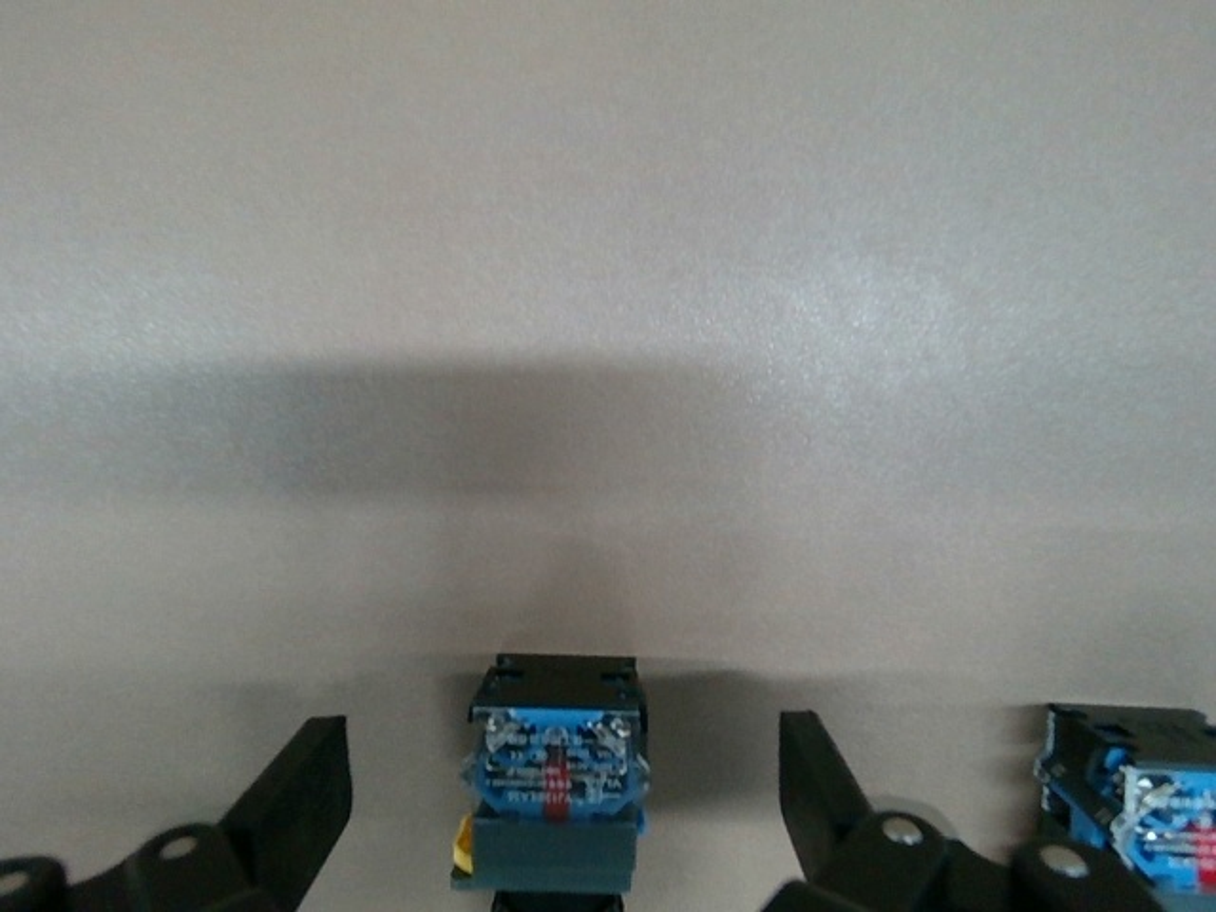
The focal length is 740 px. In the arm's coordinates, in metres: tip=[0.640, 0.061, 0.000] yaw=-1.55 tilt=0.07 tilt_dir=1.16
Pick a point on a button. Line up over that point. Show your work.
Button: at (559, 732)
Spot straight below the gripper: (564, 726)
Offset right in the image ≈ 0.002 m
Offset up in the image ≈ 0.011 m
Image right, in the arm's axes = (cos(yaw), sin(yaw)) = (cos(-1.55), sin(-1.55)) = (0.021, -1.000)
Image up, in the arm's axes = (-sin(yaw), cos(yaw)) = (1.000, 0.021)
Move = offset right × image right + offset up × image up = 0.002 × (0.021, -1.000) + 0.011 × (1.000, 0.021) = (0.011, -0.002) m
Target = tip + move = (0.640, 0.061) + (0.011, -0.002) = (0.651, 0.059) m
Distance to move = √(0.011² + (-0.002)²) = 0.011 m
Already lined up (within 0.02 m)? 0.011 < 0.02, so yes
